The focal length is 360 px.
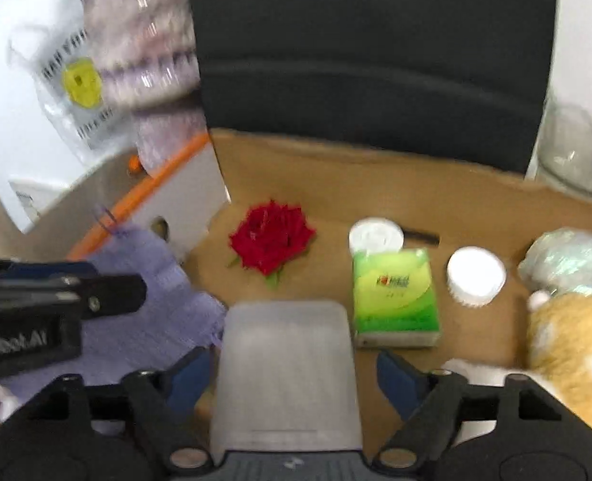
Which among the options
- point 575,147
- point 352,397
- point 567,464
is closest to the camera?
point 567,464

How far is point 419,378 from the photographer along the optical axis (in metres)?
0.09

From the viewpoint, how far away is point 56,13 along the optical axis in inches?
15.14

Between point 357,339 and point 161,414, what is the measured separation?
0.480ft

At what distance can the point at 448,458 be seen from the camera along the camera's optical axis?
0.05m

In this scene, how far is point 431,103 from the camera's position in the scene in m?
0.21

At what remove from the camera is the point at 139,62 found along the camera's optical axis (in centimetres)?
26.9

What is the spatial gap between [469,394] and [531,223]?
0.19m

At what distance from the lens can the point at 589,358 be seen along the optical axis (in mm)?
123

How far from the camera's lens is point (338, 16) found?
0.653ft

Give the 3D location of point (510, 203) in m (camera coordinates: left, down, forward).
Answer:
(-0.147, -0.028, 0.211)

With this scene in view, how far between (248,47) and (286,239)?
0.15 metres

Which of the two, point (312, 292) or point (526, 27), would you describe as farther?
point (312, 292)

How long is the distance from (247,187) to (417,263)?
0.16 metres

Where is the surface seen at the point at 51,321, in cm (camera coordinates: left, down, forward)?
(7.3, 2.3, 8.6)

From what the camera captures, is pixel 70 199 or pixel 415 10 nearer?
pixel 415 10

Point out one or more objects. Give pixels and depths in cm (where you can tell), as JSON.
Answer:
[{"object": "pouch", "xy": [150, 308]}, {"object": "translucent white case", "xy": [289, 355], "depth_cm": 15.8}]

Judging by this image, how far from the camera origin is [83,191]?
1.273 ft
